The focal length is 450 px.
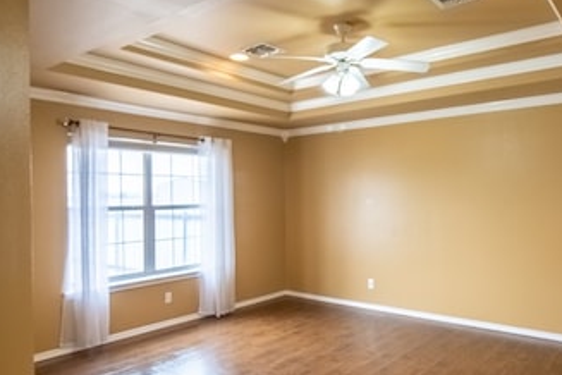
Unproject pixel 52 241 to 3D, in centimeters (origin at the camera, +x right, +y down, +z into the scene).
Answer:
(-206, 51, 434)

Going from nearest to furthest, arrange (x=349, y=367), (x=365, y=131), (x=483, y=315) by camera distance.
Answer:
(x=349, y=367), (x=483, y=315), (x=365, y=131)

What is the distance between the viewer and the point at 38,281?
4234mm

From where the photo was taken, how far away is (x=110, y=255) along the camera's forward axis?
188 inches

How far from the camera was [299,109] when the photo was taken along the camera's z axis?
5.57m

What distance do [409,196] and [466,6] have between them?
2.68 metres

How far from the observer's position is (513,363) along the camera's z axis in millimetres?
3593

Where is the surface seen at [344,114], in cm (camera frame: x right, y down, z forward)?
(80, -86, 535)

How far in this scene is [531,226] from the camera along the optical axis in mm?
4230

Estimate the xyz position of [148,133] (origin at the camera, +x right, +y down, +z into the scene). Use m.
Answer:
(-1.38, -0.57, 5.03)

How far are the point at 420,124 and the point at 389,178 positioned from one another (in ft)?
2.43

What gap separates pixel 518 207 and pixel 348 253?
226 centimetres

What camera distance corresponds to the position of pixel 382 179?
549cm

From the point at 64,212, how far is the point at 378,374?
321 centimetres

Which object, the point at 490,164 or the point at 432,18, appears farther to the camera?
the point at 490,164

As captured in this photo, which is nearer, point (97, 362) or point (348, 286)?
point (97, 362)

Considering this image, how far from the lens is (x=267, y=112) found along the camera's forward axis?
17.8 feet

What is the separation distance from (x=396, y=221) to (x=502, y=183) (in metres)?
1.35

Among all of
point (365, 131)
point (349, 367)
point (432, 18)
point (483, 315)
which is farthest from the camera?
point (365, 131)

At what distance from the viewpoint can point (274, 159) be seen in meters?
6.47

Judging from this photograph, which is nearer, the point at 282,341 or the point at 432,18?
the point at 432,18

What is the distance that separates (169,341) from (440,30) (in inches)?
153

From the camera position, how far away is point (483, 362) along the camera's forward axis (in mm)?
3673
